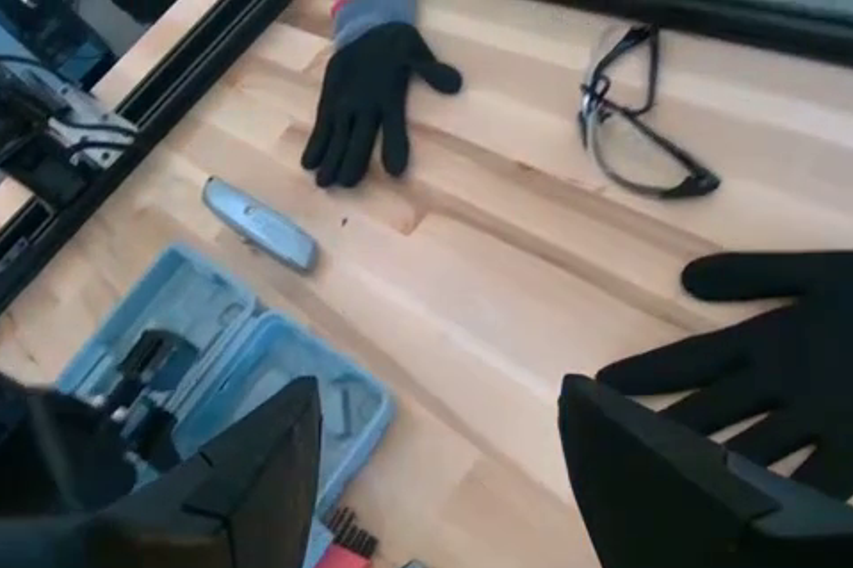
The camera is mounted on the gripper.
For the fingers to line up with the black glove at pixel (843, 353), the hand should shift 20.0 centimetres to the right.
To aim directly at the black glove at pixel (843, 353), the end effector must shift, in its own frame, down.
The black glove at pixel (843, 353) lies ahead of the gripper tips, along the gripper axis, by 14.9 centimetres.
